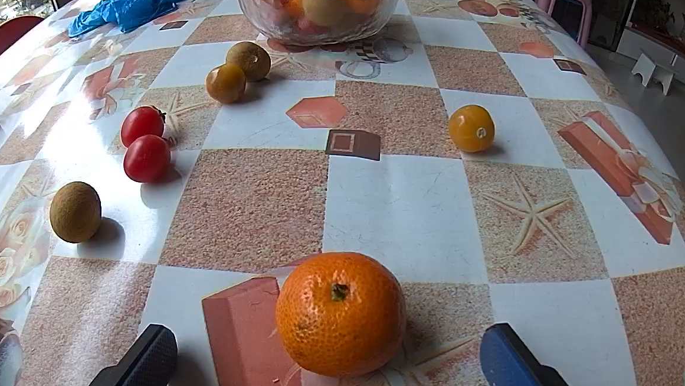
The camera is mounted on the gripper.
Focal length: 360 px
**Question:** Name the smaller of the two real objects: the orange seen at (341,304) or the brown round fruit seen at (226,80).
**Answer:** the brown round fruit

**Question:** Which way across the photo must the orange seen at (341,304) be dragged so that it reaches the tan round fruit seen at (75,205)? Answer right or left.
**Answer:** left

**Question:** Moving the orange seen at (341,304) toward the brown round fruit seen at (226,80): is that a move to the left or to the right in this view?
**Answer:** left

